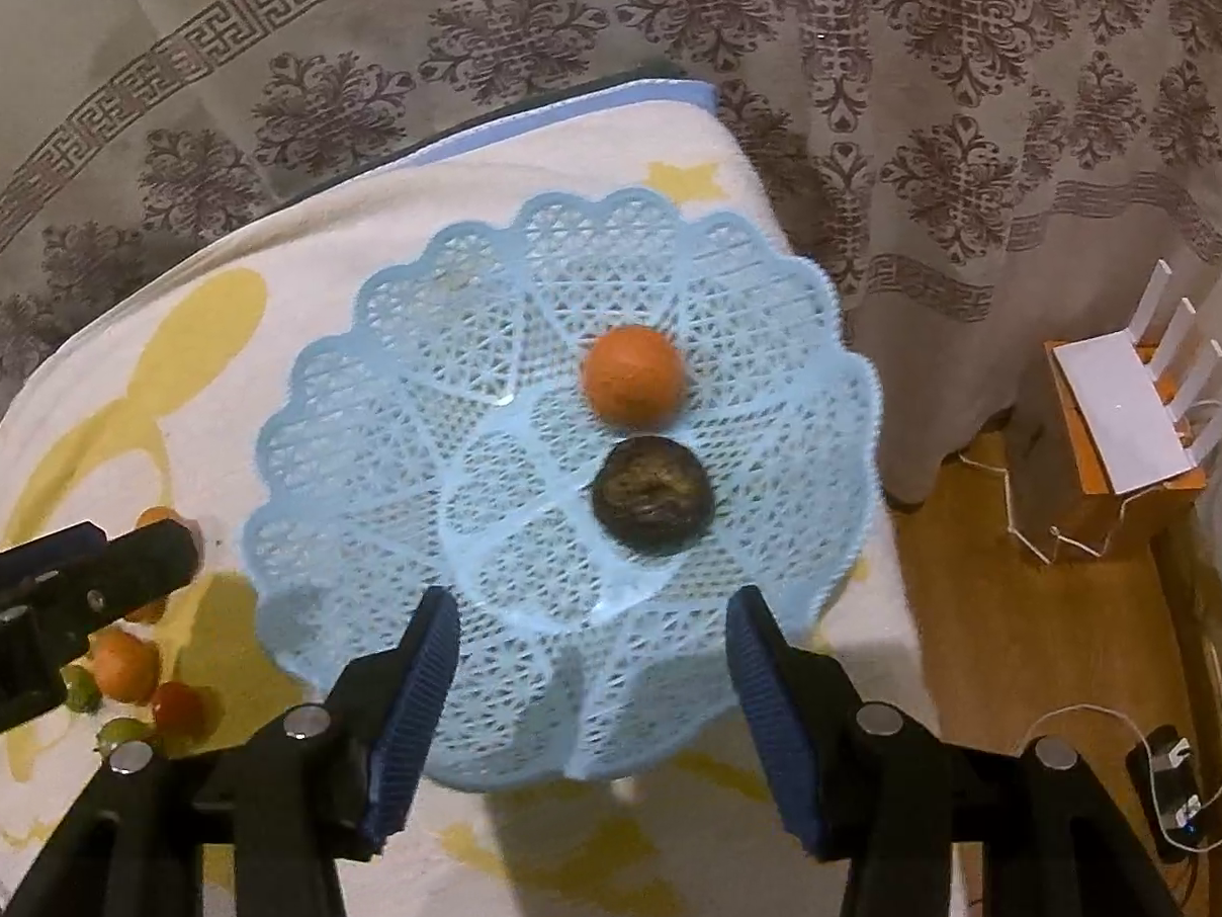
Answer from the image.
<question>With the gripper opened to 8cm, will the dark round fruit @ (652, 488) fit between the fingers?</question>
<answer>Yes.</answer>
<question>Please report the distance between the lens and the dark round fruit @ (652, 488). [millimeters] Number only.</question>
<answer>197</answer>
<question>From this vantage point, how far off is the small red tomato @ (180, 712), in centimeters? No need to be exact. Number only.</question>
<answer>23</answer>
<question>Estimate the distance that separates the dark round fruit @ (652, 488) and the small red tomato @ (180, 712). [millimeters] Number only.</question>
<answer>239</answer>
